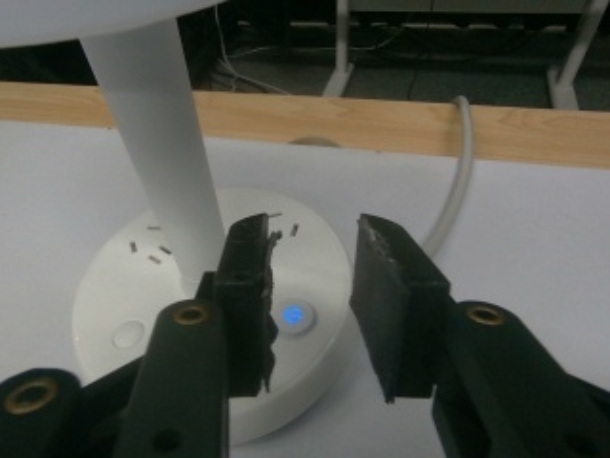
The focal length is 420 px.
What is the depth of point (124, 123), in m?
0.113
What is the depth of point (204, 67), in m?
1.691
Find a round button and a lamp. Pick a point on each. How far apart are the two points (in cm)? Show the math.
Round button: pixel (294, 312), depth ~ 15.5 cm
Lamp: pixel (170, 145), depth ~ 11.7 cm
Difference in the image plane ~ 6.6 cm
Depth difference = 15.5 - 11.7 = 3.8 cm
Distance = sqrt(difference in the image plane**2 + depth difference**2) = sqrt(6.6**2 + 3.8**2) = 7.6 cm
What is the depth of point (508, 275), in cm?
19.4
